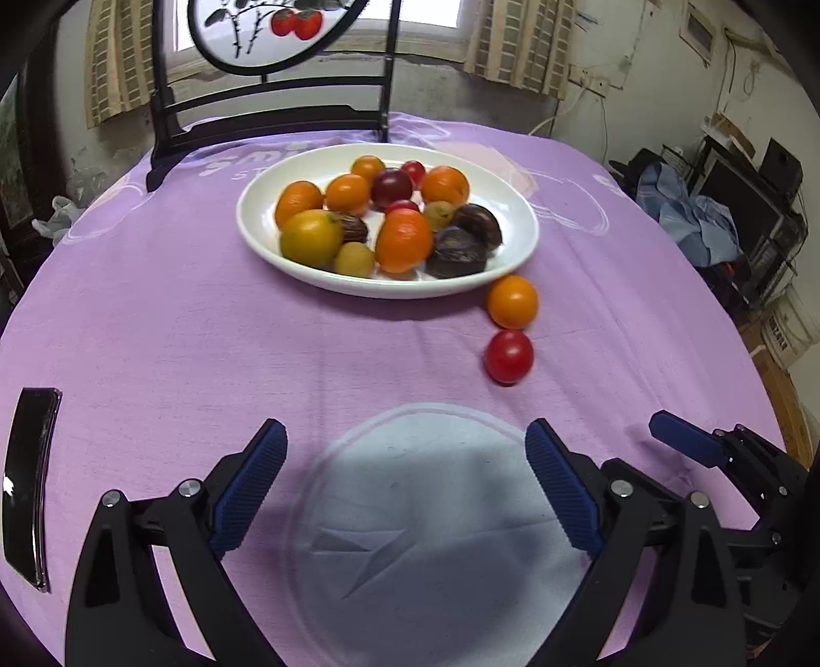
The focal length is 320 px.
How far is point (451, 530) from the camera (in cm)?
12.8
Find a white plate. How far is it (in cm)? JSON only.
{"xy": [320, 165], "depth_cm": 29.6}
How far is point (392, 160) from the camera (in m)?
0.322
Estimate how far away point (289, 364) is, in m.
0.172
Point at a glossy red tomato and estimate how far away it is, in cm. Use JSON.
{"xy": [508, 355], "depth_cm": 16.6}
